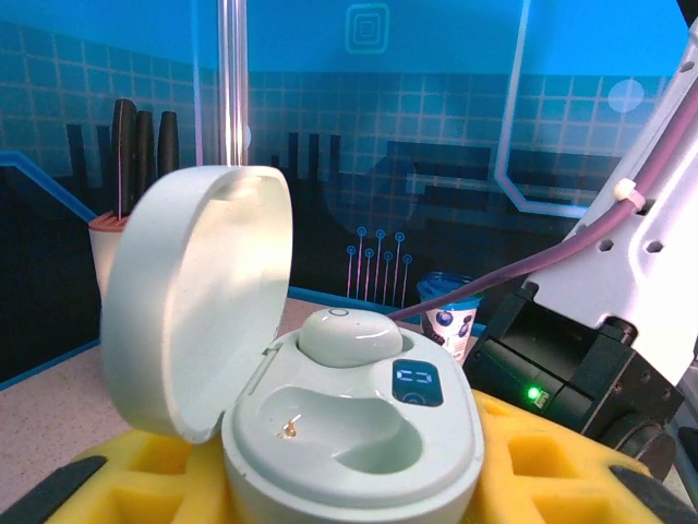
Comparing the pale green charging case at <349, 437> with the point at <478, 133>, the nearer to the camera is the pale green charging case at <349, 437>.
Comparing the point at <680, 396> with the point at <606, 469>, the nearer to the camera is the point at <606, 469>.
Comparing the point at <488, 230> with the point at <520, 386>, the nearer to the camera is the point at <520, 386>.
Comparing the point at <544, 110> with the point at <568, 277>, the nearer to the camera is the point at <568, 277>.
